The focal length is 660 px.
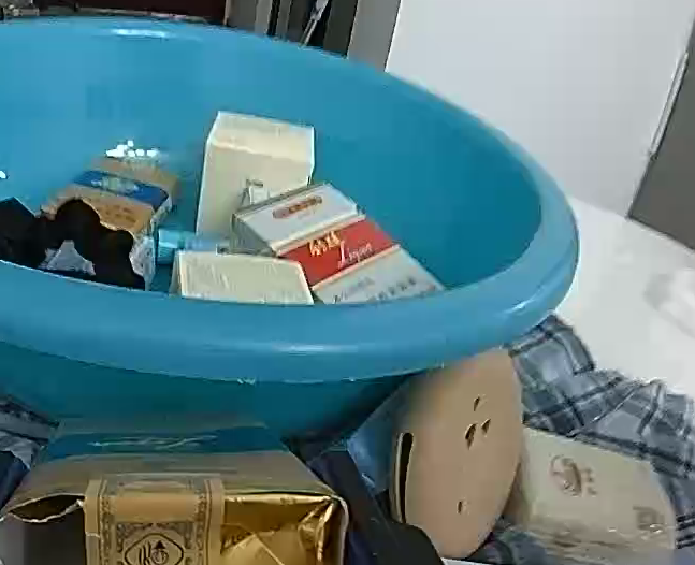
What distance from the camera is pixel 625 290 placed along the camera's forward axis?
47.6 cm

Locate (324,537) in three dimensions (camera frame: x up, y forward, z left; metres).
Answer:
(-0.038, 0.093, 0.002)

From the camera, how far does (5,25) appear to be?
33.6 centimetres

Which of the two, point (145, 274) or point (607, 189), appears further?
point (607, 189)

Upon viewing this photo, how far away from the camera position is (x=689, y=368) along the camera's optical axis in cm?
41.0

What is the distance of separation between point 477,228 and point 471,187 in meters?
0.030

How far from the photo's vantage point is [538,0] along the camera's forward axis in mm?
1543

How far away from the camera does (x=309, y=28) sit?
5.452ft

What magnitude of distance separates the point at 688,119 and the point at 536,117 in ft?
1.656

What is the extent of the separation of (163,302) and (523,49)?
1669mm

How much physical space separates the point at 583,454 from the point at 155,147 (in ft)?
1.006

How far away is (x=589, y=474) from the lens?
25.5cm

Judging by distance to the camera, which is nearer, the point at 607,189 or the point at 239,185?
the point at 239,185

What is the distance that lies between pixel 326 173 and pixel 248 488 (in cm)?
32.6

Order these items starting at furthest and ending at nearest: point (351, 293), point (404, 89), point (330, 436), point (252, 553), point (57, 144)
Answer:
point (404, 89), point (57, 144), point (351, 293), point (330, 436), point (252, 553)

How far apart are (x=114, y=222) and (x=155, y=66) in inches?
5.44

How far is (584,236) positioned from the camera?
53.6cm

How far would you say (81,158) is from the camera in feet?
1.220

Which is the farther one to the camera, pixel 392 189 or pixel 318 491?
pixel 392 189

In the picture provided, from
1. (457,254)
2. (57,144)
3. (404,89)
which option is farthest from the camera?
(404,89)

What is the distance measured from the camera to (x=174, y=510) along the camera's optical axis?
87 millimetres

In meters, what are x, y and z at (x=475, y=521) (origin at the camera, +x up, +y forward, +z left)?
(-0.083, 0.223, -0.049)

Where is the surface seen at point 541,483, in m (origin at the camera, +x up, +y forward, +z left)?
(-0.077, 0.245, -0.080)
